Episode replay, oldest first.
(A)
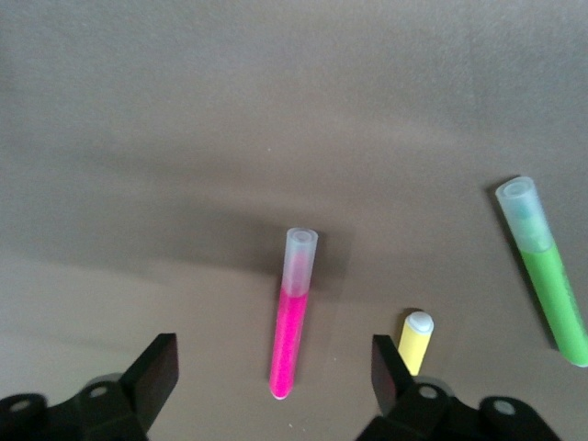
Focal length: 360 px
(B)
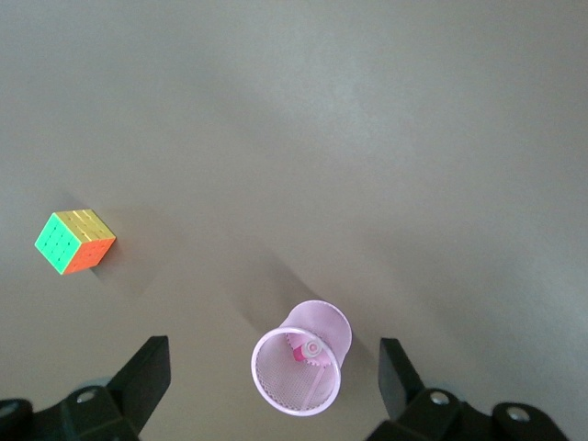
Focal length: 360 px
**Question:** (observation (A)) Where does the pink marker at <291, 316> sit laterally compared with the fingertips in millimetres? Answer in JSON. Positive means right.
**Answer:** {"right_mm": 8}

